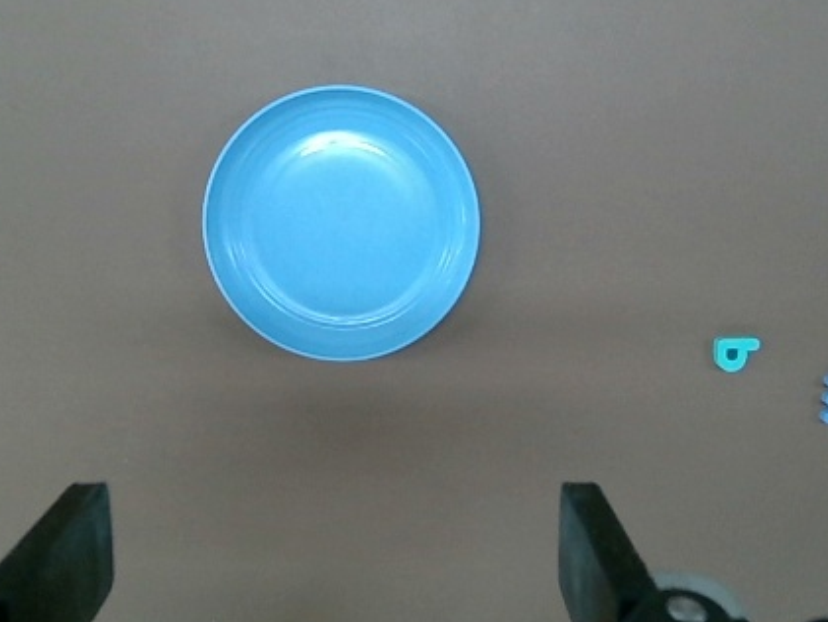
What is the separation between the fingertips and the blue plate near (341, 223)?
40.1cm
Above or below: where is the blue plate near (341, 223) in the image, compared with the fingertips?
above
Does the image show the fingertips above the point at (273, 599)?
yes
